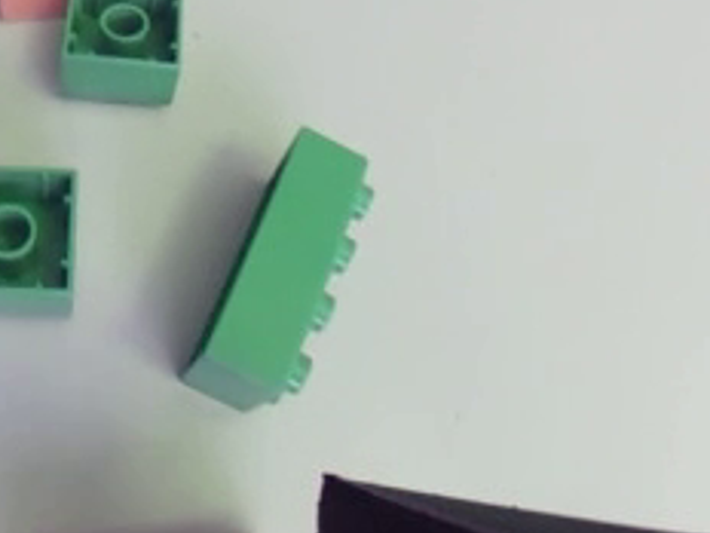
[INFO] the surface at column 638, row 219 farther than the surface at column 32, row 261 by (cm): 10.8
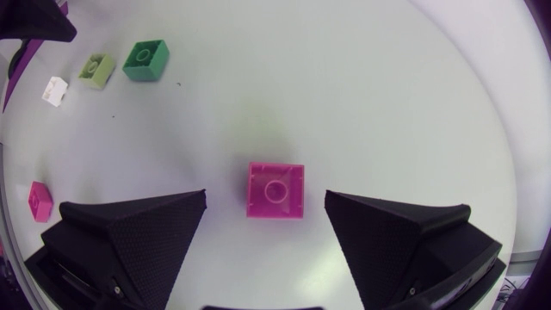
[INFO] the surface at column 155, row 81 farther than the small magenta brick at pixel column 275, row 189 by (cm): 3.3
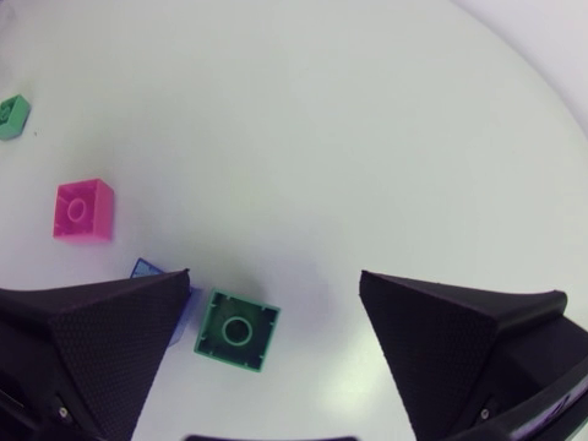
[INFO] the surface at column 101, row 126 farther than the small green brick at pixel column 237, row 330 by (cm): 3.2
